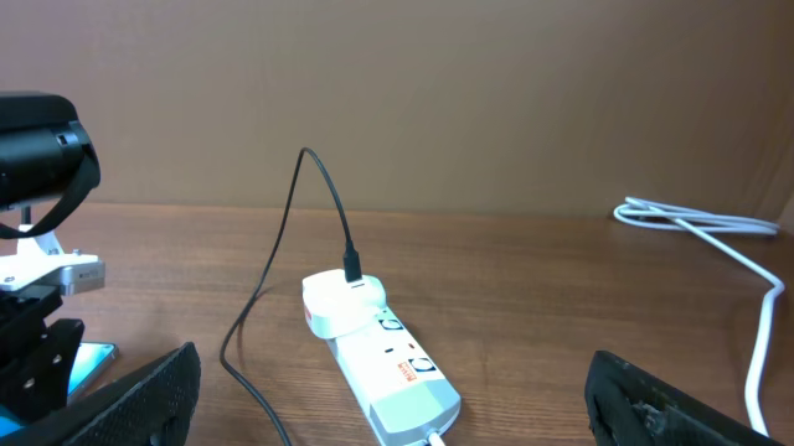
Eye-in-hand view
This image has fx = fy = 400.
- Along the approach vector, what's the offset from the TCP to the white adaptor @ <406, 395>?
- I'd say 5.4 in.
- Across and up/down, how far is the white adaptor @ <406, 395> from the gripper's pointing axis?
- It's 0.3 in right and 6.3 in down in the gripper's frame.
